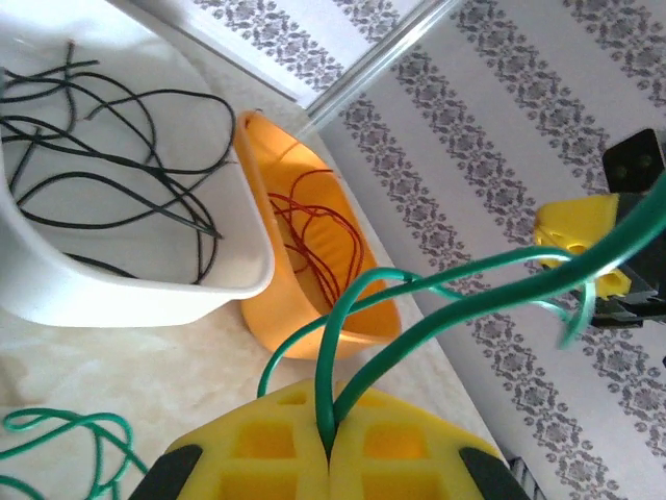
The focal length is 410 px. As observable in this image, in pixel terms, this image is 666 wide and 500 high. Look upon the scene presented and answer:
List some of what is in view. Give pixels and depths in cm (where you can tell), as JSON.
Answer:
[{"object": "white bin", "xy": [125, 297], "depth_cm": 18.7}, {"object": "green cable", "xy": [327, 365]}]

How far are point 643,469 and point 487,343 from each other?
26.1cm

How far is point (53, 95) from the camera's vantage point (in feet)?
0.946

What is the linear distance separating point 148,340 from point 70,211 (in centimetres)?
9.2

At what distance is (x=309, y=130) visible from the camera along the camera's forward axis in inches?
29.55

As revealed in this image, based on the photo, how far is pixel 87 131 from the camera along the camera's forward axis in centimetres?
29.6

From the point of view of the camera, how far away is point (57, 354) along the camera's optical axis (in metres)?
0.200

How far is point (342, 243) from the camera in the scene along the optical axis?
0.456 meters

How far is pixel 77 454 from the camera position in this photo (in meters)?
0.183

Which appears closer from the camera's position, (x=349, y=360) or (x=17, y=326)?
(x=17, y=326)

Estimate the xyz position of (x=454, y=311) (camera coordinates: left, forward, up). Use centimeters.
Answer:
(-2.1, 6.8, -1.0)

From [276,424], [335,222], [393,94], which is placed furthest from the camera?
[393,94]

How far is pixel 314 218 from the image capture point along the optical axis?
47.9 cm

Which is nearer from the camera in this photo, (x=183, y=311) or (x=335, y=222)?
(x=183, y=311)

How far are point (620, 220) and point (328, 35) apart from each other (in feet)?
2.023

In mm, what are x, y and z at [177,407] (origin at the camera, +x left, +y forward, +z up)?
(86, 235, -89)

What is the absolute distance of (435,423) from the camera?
7.1 cm
